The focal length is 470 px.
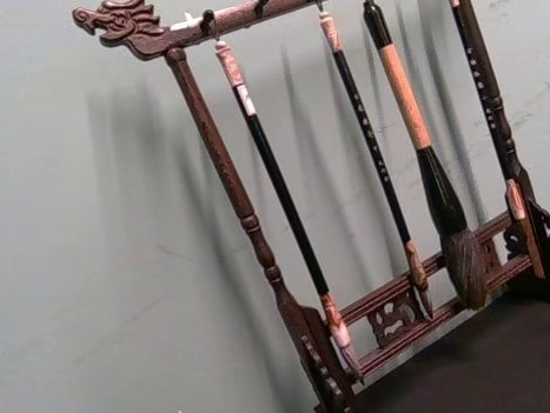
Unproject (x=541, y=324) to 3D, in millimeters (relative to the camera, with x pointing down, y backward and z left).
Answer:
(101, -375, -228)

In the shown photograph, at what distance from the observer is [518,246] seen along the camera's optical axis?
1.232 feet

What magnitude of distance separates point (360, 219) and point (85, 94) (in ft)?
0.771

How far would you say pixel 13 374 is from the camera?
13.90 inches

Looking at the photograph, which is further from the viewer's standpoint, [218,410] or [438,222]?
[218,410]

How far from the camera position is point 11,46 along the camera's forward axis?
321 millimetres

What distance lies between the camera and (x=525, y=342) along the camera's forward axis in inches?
14.35

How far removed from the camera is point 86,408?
0.370 meters

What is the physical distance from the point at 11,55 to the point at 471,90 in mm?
362

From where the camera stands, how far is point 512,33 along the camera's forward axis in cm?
41.2

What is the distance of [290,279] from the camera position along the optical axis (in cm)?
39.3

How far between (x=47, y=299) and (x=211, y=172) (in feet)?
0.501

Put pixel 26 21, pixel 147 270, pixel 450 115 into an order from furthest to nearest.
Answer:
1. pixel 450 115
2. pixel 147 270
3. pixel 26 21

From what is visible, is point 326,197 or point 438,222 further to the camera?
point 326,197

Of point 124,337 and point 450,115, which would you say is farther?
point 450,115

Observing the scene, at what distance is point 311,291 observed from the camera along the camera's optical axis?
15.81 inches

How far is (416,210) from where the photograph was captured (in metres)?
0.413

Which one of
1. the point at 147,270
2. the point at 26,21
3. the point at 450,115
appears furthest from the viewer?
the point at 450,115

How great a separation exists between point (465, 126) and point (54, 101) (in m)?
0.335

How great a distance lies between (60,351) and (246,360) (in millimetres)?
145

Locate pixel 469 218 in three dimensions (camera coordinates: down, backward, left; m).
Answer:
(0.011, -0.431, -0.186)

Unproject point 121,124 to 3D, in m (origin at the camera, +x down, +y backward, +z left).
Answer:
(-0.059, -0.345, 0.109)

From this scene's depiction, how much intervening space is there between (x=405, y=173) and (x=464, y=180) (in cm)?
6.5
